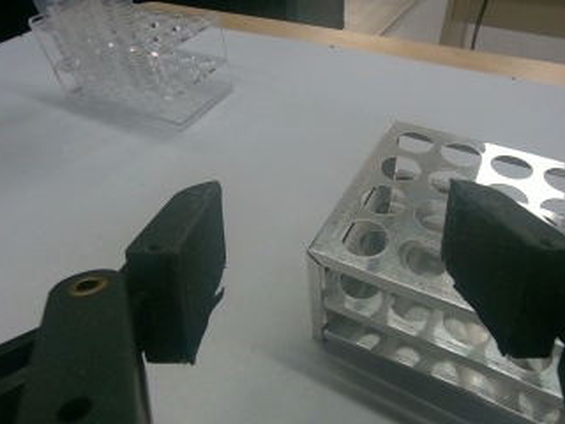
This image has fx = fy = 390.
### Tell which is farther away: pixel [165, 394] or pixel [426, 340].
pixel [165, 394]

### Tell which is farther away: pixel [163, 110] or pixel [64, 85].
pixel [64, 85]

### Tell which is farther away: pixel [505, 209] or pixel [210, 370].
pixel [210, 370]

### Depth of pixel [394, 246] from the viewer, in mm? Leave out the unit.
147

